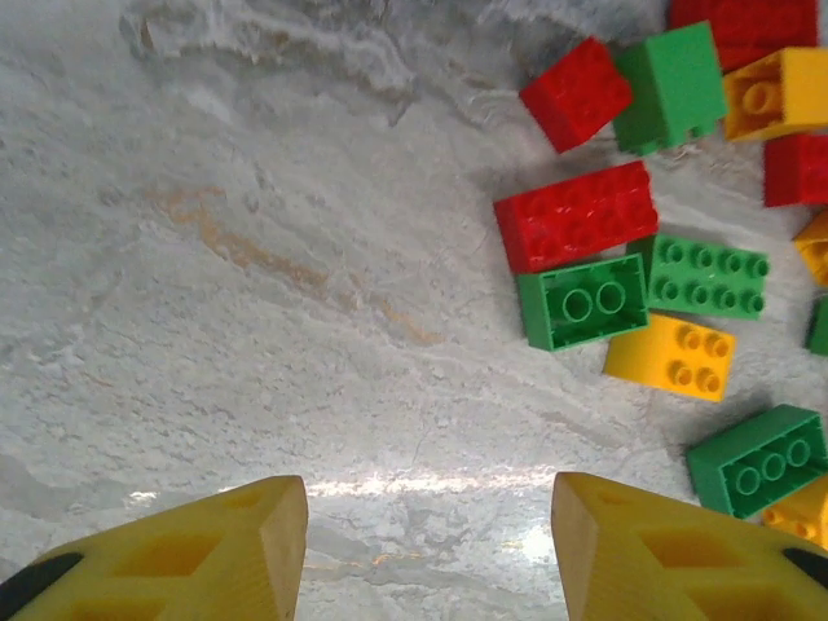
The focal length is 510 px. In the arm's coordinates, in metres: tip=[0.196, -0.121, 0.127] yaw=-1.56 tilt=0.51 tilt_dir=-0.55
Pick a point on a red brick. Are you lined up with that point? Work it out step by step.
Red brick: pixel (576, 215)
Where the gripper would land: (345, 394)
Offset right in the image: about 0.090 m
Offset up in the image: about 0.072 m
Image right, in the arm's axes = (cos(yaw), sin(yaw)) = (cos(-1.56), sin(-1.56)) = (0.011, -1.000)
Image up, in the arm's axes = (-sin(yaw), cos(yaw)) = (1.000, 0.011)
Move = offset right * image right + offset up * image up = 0.090 * (0.011, -1.000) + 0.072 * (1.000, 0.011) = (0.073, -0.089) m
New position = tip + move = (0.196, -0.121) + (0.073, -0.089) = (0.269, -0.210) m
Length of the move = sqrt(0.073^2 + (-0.089)^2) = 0.115 m
Lined up (within 0.02 m)? 0.115 >= 0.02, so no
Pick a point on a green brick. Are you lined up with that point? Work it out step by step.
Green brick: pixel (582, 300)
Where the gripper would land: (345, 394)
Offset right in the image: about 0.094 m
Offset up in the image: about 0.038 m
Image right, in the arm's axes = (cos(yaw), sin(yaw)) = (cos(-1.56), sin(-1.56)) = (0.011, -1.000)
Image up, in the arm's axes = (-sin(yaw), cos(yaw)) = (1.000, 0.011)
Move = offset right * image right + offset up * image up = 0.094 * (0.011, -1.000) + 0.038 * (1.000, 0.011) = (0.039, -0.094) m
New position = tip + move = (0.196, -0.121) + (0.039, -0.094) = (0.235, -0.215) m
Length of the move = sqrt(0.039^2 + (-0.094)^2) = 0.102 m
Lined up (within 0.02 m)? 0.102 >= 0.02, so no
